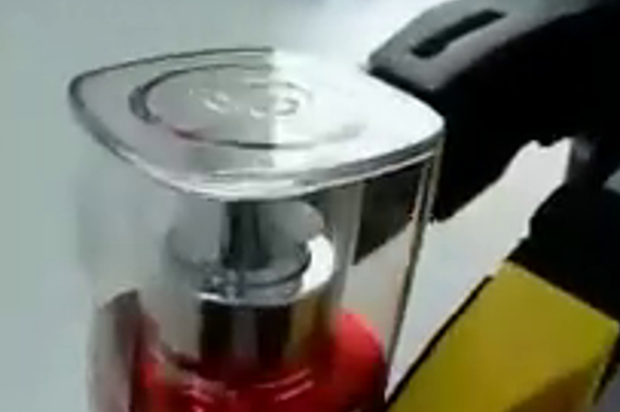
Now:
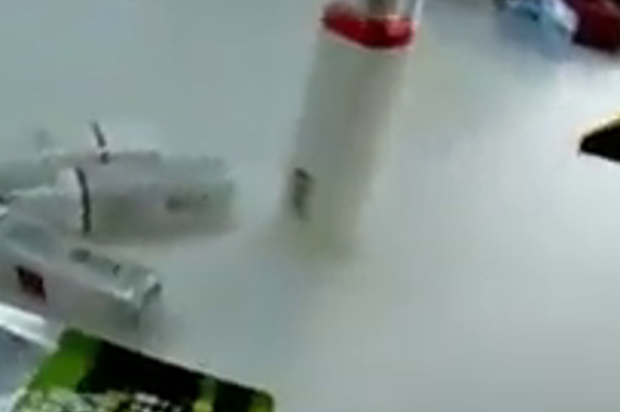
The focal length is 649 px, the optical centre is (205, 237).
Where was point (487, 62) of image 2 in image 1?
[244, 7]
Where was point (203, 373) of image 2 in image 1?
out of view
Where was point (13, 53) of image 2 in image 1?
out of view
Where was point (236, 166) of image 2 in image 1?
out of view
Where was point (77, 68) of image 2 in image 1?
out of view
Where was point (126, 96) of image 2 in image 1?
out of view
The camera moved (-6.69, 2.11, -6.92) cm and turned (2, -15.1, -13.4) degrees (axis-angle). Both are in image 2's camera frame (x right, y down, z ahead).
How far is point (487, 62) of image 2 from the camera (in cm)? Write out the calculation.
Match in image 1: (244, 7)
Lens distortion: too large to triangulate
Depth ≈ 66.8 cm
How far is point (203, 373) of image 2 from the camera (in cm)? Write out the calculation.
Match in image 1: out of view, so can't triangulate
Depth ≈ 27.2 cm
